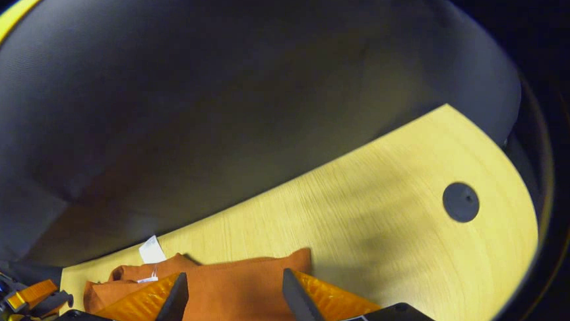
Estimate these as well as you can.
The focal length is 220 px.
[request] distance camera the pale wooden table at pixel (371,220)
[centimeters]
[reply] It's 24.4 cm away.
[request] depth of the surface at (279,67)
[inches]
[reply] 7.1 in.
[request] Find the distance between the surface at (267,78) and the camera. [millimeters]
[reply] 186 mm.
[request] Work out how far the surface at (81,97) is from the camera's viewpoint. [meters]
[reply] The depth is 0.107 m.
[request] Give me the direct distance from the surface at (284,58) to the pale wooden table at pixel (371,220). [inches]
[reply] Roughly 8.9 in.
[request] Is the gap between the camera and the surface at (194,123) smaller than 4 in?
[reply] No
